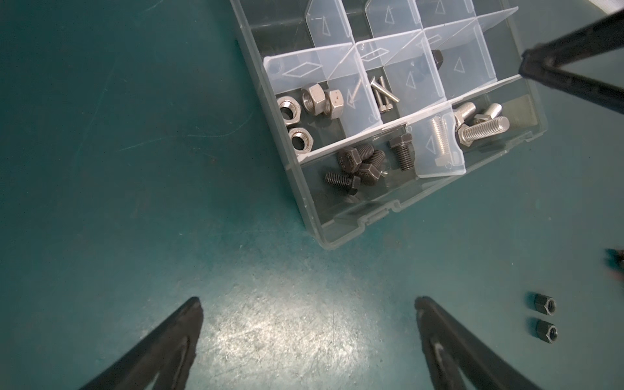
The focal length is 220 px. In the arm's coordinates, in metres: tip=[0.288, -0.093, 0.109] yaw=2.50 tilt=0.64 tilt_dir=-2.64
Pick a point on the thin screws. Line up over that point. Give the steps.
Thin screws: at (390, 96)
Where the gripper would land: (271, 264)
Offset right in the image ≈ 0.119 m
Offset up in the image ≈ 0.154 m
Image right, in the arm's axes = (cos(yaw), sin(yaw)) = (cos(2.50), sin(2.50)) = (-0.801, 0.598)
Image up, in the arm's axes = (-sin(yaw), cos(yaw)) = (-0.598, -0.801)
Move = offset right · image right + offset up · image up = 0.119 · (-0.801, 0.598) + 0.154 · (-0.598, -0.801) = (-0.187, -0.052) m
Goal = tip + move = (0.288, -0.093) + (-0.187, -0.052) = (0.101, -0.145) m
Distance to move = √((-0.187)² + (-0.052)²) = 0.194 m
Already lined up (within 0.02 m)? 0.194 ≥ 0.02, so no
